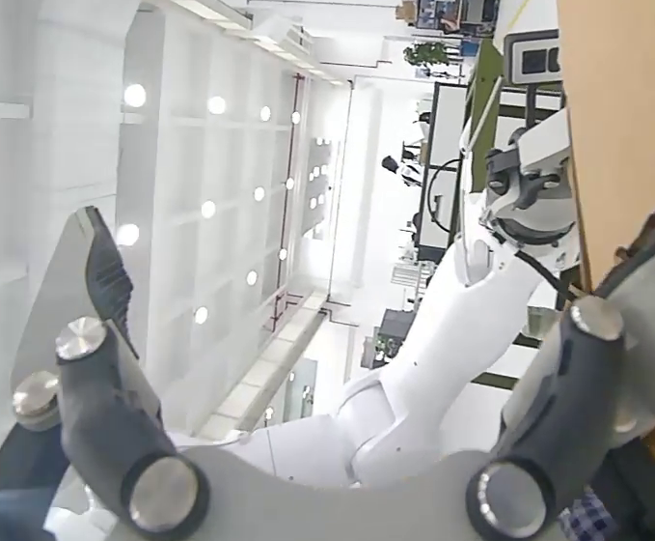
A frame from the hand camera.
Find out if the spot at pixel (4, 245) is farther than 3 m from the camera
Answer yes or no. yes
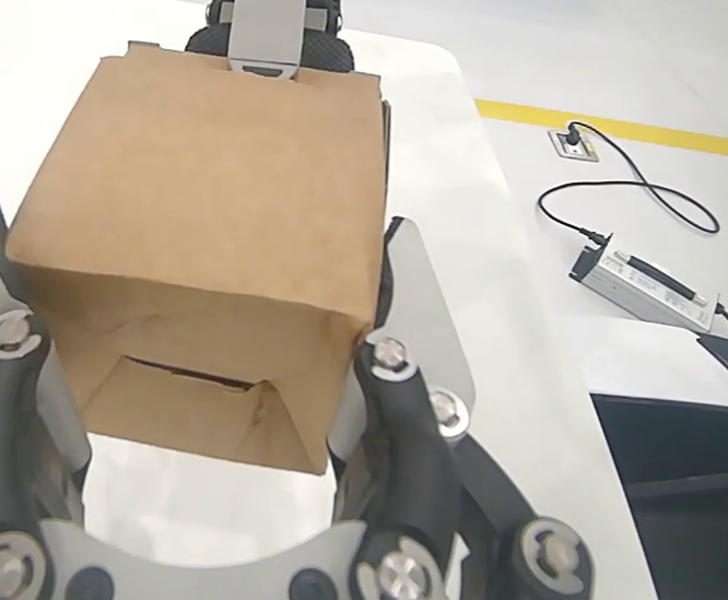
Find out if the carton located at (207, 209) is farther than 0.2 m from the camera
Answer yes or no. no
